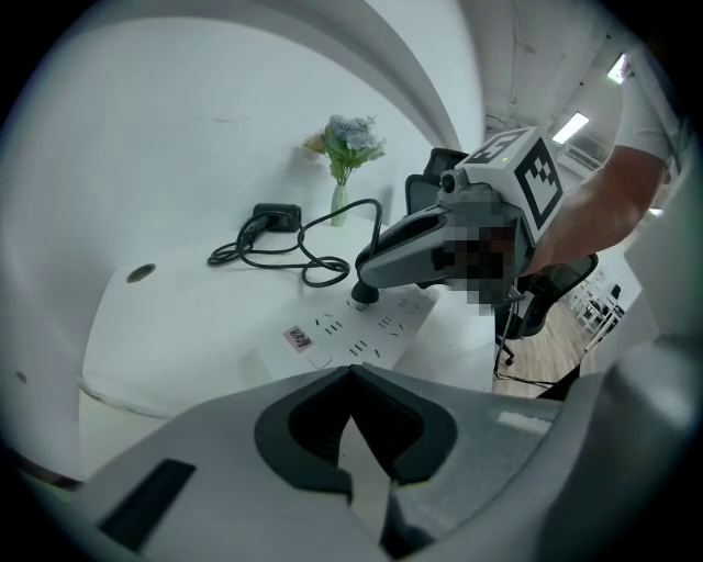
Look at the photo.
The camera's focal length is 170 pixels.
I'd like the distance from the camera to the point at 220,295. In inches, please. 7.7
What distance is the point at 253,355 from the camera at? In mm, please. 140
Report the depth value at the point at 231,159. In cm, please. 30.5
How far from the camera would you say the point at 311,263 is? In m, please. 0.289
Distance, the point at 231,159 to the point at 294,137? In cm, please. 20.5
